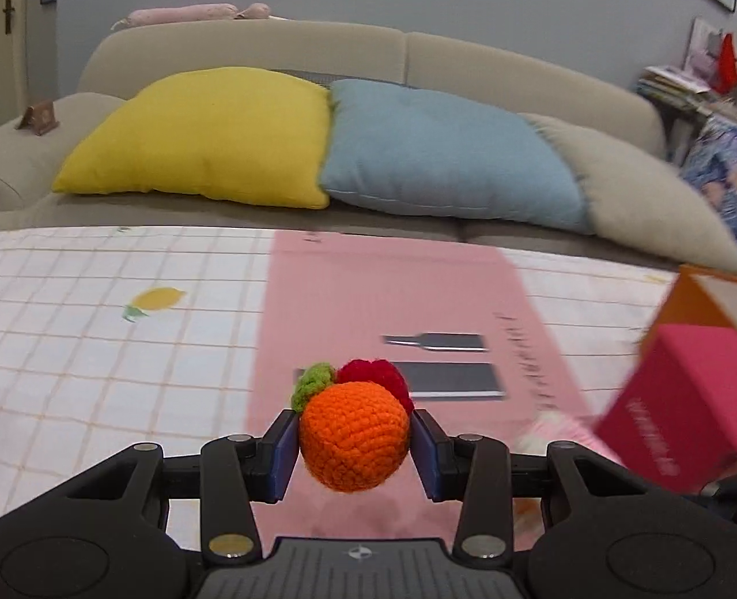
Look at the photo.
When point <499, 38> and point <495, 328> are compared by camera distance, the farther is point <499, 38>.
The distance from point <447, 174> to point <86, 208> is 0.531 m.
distance from point <499, 38> to point <179, 356> is roughly 1.381 m
From the viewpoint of this photo, point <447, 174> is 0.559 m away.
From the viewpoint of this photo, point <179, 356> is 0.330 m away.
The z-distance from the camera to point <324, 33> is 1.044 m.
The actual distance between point <48, 72> and point <324, 33> is close to 2.035 m.
